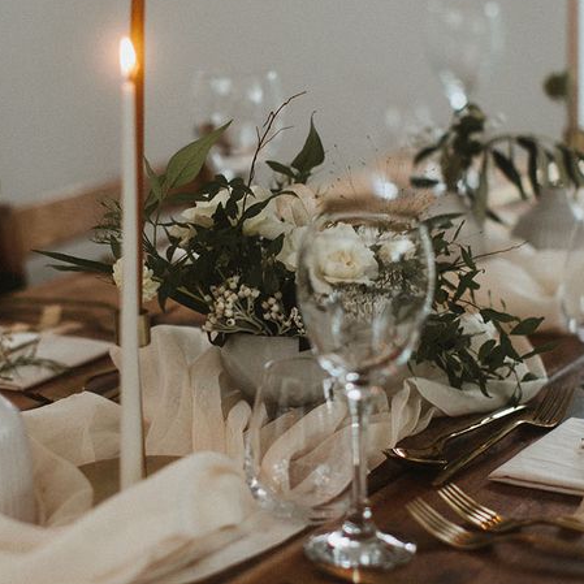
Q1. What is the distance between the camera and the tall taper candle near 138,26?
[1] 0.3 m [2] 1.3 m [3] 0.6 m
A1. 2

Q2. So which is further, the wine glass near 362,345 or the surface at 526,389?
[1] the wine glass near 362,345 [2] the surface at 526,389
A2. 2

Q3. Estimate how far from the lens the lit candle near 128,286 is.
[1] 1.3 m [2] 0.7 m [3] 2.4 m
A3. 1

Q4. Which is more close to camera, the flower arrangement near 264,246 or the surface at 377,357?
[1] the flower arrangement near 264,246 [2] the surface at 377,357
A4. 2

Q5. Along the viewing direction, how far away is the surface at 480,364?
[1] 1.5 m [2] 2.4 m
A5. 1

